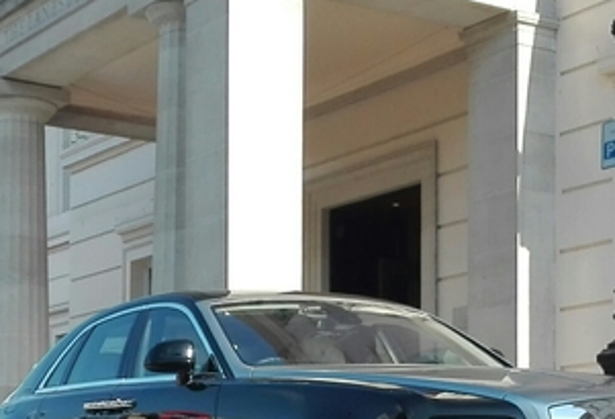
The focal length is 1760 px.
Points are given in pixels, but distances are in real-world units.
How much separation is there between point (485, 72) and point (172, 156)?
3279mm

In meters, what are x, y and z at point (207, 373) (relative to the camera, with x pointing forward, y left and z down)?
(8.65, 0.49, 0.81)

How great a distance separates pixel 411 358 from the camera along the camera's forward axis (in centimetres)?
889

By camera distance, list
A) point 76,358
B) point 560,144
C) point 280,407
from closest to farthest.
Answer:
point 280,407 < point 76,358 < point 560,144

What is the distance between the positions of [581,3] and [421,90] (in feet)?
9.23

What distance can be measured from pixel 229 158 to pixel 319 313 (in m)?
6.03

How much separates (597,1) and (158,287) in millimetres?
4917

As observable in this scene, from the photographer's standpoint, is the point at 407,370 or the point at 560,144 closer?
the point at 407,370

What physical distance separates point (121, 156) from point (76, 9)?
696 cm

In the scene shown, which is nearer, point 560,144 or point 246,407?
point 246,407

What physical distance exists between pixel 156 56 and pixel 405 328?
10546 millimetres

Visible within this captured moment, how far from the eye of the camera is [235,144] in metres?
15.1

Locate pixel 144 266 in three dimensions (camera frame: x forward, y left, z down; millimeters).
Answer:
(24401, 2278, 795)

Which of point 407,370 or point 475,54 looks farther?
point 475,54

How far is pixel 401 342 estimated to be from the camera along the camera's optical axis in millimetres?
9082

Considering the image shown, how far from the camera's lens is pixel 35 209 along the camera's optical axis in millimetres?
19835

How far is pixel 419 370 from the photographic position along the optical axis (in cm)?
816

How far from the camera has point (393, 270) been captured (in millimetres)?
20441

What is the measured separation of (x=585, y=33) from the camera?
16785 mm

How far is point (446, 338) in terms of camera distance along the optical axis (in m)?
9.42

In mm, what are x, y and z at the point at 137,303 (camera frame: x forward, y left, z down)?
(9830, 953, 527)

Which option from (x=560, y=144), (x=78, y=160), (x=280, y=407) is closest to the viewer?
(x=280, y=407)

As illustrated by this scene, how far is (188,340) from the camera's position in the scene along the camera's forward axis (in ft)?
29.0
